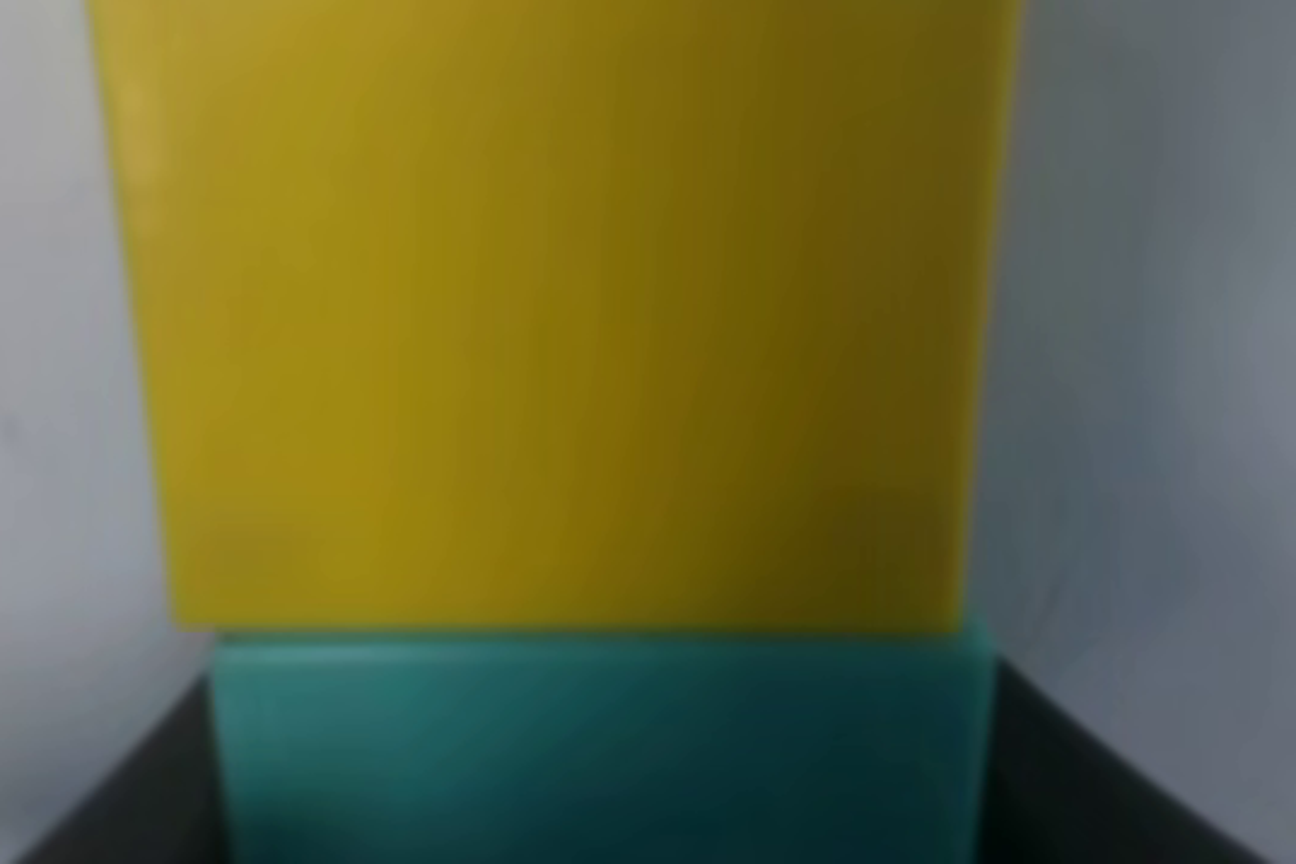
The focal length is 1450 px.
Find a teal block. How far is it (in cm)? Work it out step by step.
Location: (585, 749)
Endpoints: (220, 746), (983, 746)
Size in the image = 983 − 220 = 763 px
Physical size ≈ 4.3 cm
Distance = focal length × physical size / size in the image = 1450 × 4.3 / 763 = 8.2 cm
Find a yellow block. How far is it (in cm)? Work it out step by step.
Location: (558, 117)
Endpoints: (121, 203), (993, 203)
Size in the image = 993 − 121 = 872 px
Physical size ≈ 4.3 cm
Distance = focal length × physical size / size in the image = 1450 × 4.3 / 872 = 7.2 cm
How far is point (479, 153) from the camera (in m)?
0.070
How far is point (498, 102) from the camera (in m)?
0.070
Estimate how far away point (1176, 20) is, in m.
0.098
